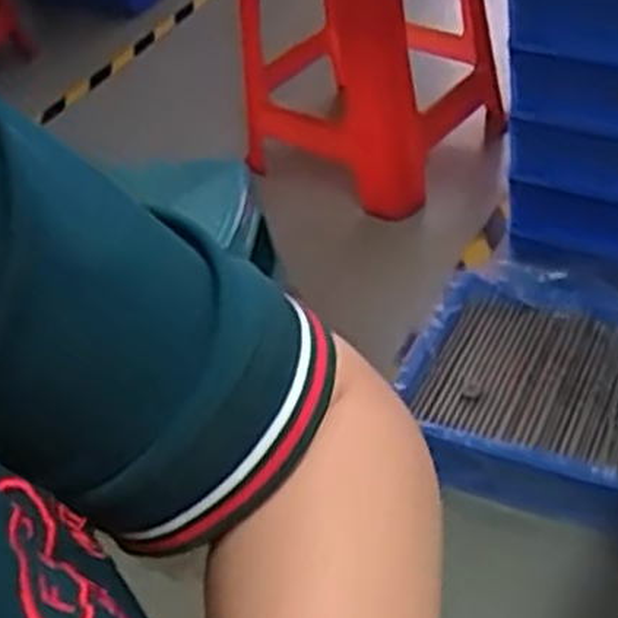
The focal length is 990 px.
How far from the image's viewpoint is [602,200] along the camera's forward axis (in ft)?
4.484

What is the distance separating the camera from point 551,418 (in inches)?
47.97

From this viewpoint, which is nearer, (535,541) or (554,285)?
(535,541)

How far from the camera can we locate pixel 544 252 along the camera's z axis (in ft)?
4.767

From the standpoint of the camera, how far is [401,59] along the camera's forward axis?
1.665 metres

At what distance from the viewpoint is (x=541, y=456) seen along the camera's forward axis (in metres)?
1.159

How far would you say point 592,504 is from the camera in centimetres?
114.0

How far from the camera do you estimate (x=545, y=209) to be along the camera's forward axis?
1.442 meters

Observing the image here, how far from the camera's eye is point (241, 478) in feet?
0.880

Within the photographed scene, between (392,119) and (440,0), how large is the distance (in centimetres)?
74.9

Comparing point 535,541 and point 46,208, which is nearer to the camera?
point 46,208

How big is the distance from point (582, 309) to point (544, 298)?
0.196ft

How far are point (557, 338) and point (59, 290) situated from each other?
1.147 meters

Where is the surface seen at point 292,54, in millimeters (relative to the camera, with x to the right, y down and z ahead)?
(-31, -519, 2044)

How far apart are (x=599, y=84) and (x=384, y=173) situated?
56.8 centimetres

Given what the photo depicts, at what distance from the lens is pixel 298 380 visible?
0.287 meters

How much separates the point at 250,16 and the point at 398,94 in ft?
1.007

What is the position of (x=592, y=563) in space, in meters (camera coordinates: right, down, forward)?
(0.338, 0.304, 1.162)

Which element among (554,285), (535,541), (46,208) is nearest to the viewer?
(46,208)

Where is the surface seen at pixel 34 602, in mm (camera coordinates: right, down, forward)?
(-59, 63, 217)

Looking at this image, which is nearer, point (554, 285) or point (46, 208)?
point (46, 208)

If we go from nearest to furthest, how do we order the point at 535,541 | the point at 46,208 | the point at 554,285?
the point at 46,208
the point at 535,541
the point at 554,285
